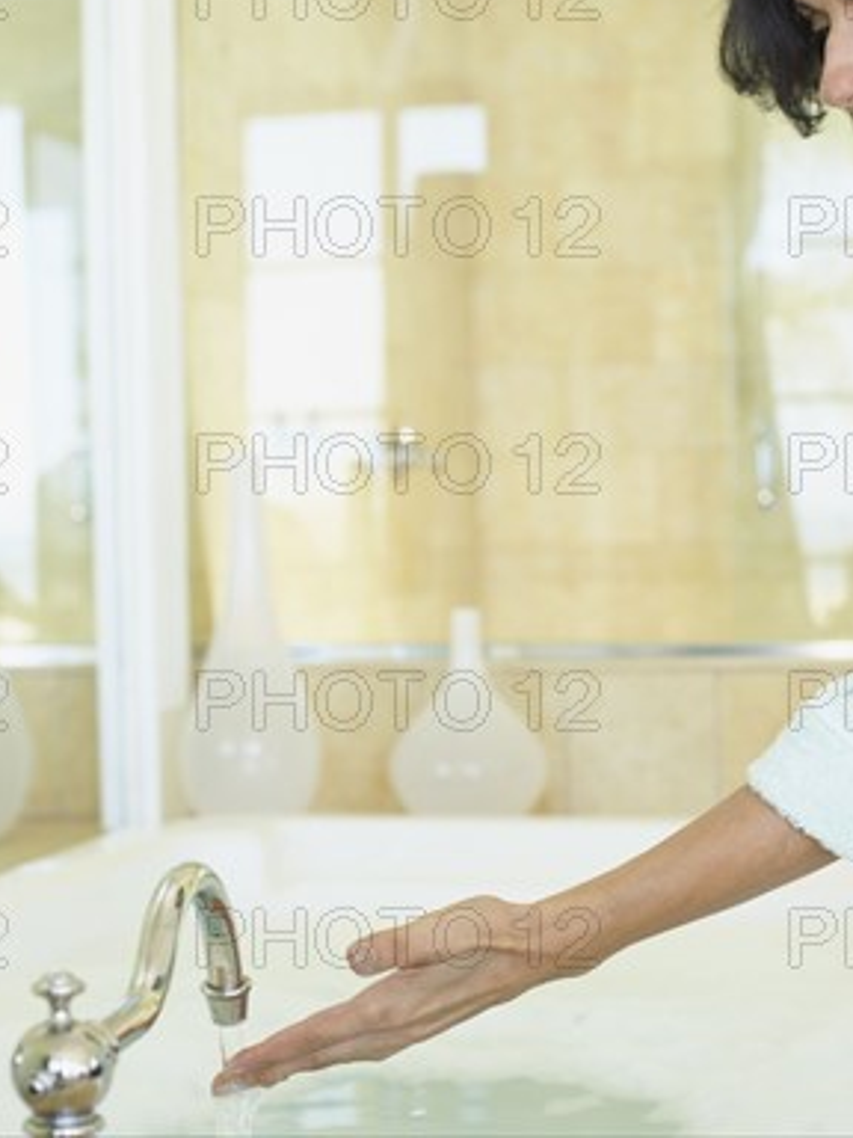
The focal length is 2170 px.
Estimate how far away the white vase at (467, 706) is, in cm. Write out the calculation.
Edge pixels: (468, 607), (468, 816)
True span ≈ 30.1 cm
Apparent span = 816 - 607 = 209 px
Depth = focal length · true span / apparent span = 2170 · 30.1 / 209 = 312.5 cm
